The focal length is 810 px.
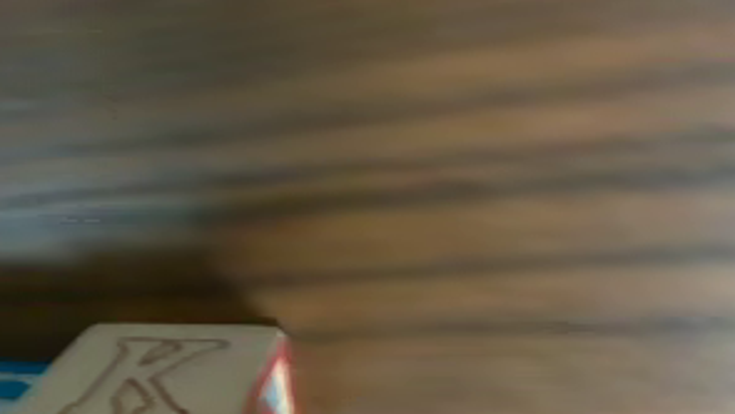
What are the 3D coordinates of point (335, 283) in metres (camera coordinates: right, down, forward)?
(-0.005, 0.010, 0.109)

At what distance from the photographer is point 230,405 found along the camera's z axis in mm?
96

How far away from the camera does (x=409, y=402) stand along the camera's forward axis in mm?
113

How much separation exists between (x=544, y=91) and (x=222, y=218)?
44mm

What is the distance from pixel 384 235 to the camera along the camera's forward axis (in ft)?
0.344

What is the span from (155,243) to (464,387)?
0.047 meters

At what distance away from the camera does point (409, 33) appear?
0.312ft

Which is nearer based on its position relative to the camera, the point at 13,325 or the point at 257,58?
the point at 257,58

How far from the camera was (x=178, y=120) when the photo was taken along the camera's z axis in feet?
0.342

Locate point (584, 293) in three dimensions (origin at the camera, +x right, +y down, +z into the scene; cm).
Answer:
(2.6, 1.1, 10.3)

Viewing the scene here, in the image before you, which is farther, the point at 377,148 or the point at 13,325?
the point at 13,325

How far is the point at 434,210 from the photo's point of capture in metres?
0.102

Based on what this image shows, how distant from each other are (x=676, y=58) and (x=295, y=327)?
5.7 cm

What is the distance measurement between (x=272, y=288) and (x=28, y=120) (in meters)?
0.041

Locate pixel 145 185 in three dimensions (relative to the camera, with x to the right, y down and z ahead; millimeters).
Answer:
(-30, -3, 109)

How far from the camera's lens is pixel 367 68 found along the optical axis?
0.098 m

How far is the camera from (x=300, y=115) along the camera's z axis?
101 mm

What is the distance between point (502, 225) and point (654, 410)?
1.25 inches

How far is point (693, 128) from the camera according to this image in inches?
3.68

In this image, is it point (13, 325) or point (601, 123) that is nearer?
point (601, 123)
